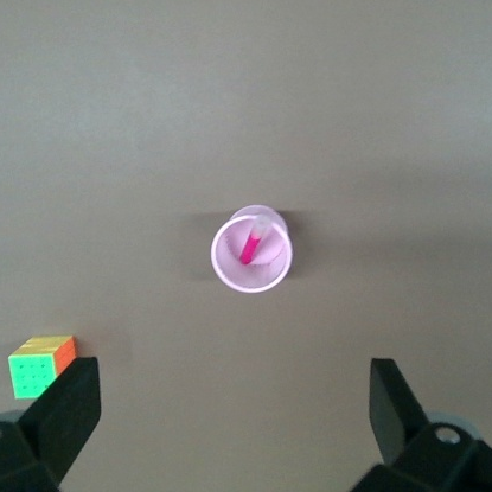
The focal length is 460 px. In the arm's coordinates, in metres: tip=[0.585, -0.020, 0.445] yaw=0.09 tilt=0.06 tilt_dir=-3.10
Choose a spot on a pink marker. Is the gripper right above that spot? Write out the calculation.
Pink marker: pixel (259, 228)
Going straight down, the gripper lands at: (276, 231)
Error right in the image ≈ -0.018 m
Error up in the image ≈ 0.010 m
Image right, in the arm's axes = (cos(yaw), sin(yaw)) = (cos(0.09), sin(0.09)) = (0.996, 0.090)
Image up, in the arm's axes = (-sin(yaw), cos(yaw)) = (-0.090, 0.996)
Move = error right * image right + error up * image up = -0.018 * (0.996, 0.090) + 0.010 * (-0.090, 0.996) = (-0.019, 0.008) m
Goal = tip + move = (0.585, -0.020) + (-0.019, 0.008) = (0.566, -0.012) m
Distance to move = sqrt((-0.019)^2 + 0.008^2) = 0.021 m
Lined up (within 0.02 m)? 0.021 >= 0.02, so no
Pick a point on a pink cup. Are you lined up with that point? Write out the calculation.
Pink cup: pixel (267, 269)
Going straight down, the gripper lands at: (276, 231)
Error right in the image ≈ -0.011 m
Error up in the image ≈ -0.046 m
Image right, in the arm's axes = (cos(yaw), sin(yaw)) = (cos(0.09), sin(0.09)) = (0.996, 0.090)
Image up, in the arm's axes = (-sin(yaw), cos(yaw)) = (-0.090, 0.996)
Move = error right * image right + error up * image up = -0.011 * (0.996, 0.090) + (-0.046) * (-0.090, 0.996) = (-0.007, -0.047) m
Goal = tip + move = (0.585, -0.020) + (-0.007, -0.047) = (0.578, -0.067) m
Distance to move = sqrt((-0.007)^2 + (-0.047)^2) = 0.048 m
Lined up (within 0.02 m)? 0.048 >= 0.02, so no
